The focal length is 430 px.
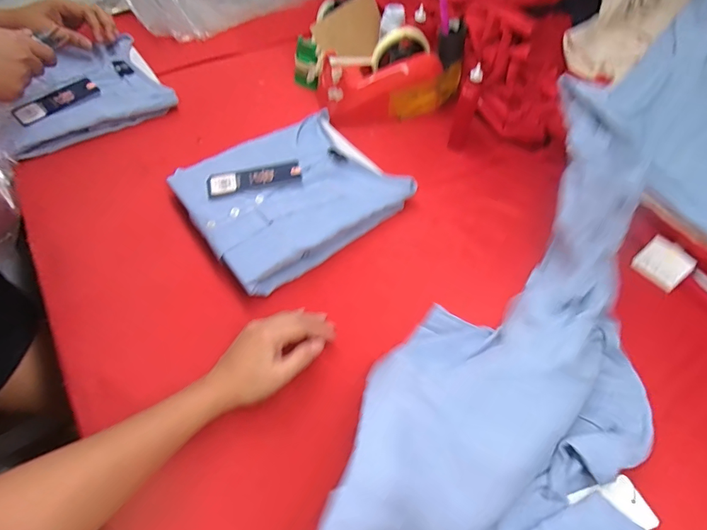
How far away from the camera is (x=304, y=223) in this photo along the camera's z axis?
1.736 ft

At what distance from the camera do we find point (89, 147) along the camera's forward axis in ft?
2.032

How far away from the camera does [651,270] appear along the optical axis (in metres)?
0.558

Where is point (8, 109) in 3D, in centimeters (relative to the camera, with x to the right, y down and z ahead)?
(-47.8, -21.5, 58.8)

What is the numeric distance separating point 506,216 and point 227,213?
0.377m

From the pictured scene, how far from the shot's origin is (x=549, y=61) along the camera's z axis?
59.8cm

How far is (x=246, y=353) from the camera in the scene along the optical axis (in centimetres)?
42.0

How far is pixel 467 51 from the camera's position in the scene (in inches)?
26.54

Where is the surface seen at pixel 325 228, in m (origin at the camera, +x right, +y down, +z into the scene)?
(-0.035, -0.045, 0.530)

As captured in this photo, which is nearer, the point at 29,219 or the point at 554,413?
the point at 554,413

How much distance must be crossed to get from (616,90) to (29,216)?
2.524 ft

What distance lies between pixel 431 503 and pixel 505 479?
0.275 feet

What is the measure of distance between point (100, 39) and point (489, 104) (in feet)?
2.087

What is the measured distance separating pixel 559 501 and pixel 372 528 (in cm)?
20.6

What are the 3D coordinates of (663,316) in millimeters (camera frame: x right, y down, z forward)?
(374, 62, 526)

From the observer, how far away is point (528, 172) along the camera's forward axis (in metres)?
0.638

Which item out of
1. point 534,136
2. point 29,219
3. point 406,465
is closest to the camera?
point 406,465

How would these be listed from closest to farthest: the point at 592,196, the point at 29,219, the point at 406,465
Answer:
the point at 406,465
the point at 592,196
the point at 29,219

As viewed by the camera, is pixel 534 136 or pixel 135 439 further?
pixel 534 136

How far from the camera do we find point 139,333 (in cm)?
52.6

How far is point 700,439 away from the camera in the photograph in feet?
1.484

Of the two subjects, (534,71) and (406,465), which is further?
(534,71)

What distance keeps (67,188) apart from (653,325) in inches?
29.85
